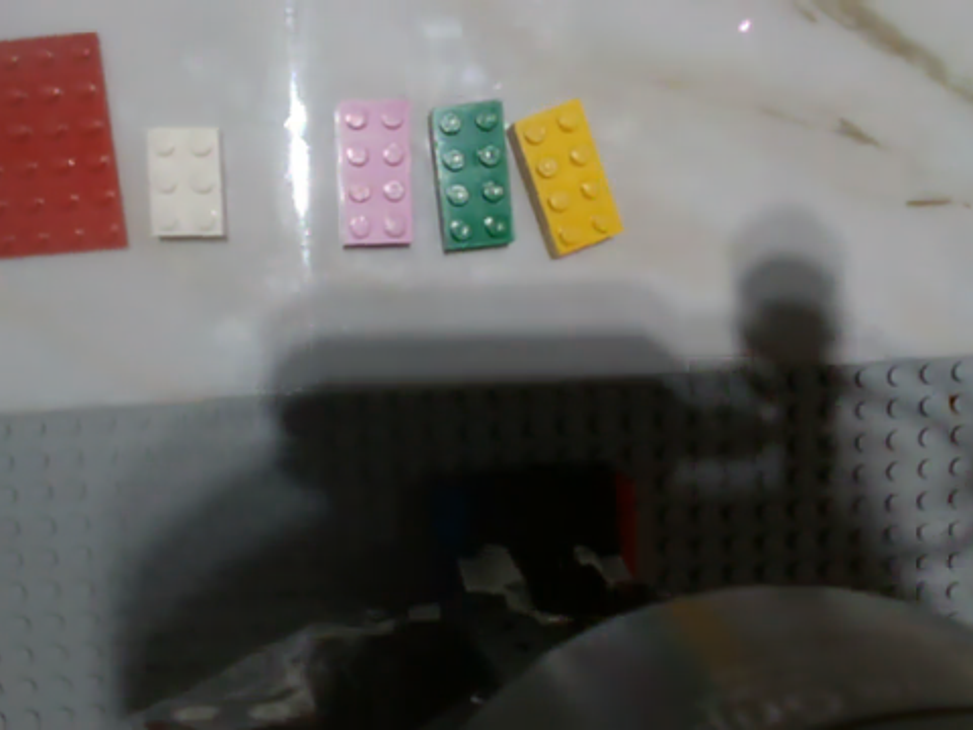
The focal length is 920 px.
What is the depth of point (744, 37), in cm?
21.6
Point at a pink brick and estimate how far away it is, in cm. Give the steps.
Location: (376, 211)
Endpoints: (372, 101), (377, 243)
Span in the image = √((377 − 372)² + (243 − 101)²) = 142 px
Physical span ≈ 3.2 cm
Depth = focal length × physical span / span in the image = 920 × 3.2 / 142 = 20.7 cm
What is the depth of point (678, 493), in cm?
22.7
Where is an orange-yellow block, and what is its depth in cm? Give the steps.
Location: (552, 140)
Endpoints: (542, 112), (589, 246)
Span in the image = √((589 − 542)² + (246 − 112)²) = 142 px
Physical span ≈ 3.2 cm
Depth = focal length × physical span / span in the image = 920 × 3.2 / 142 = 20.7 cm
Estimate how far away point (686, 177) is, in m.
0.22
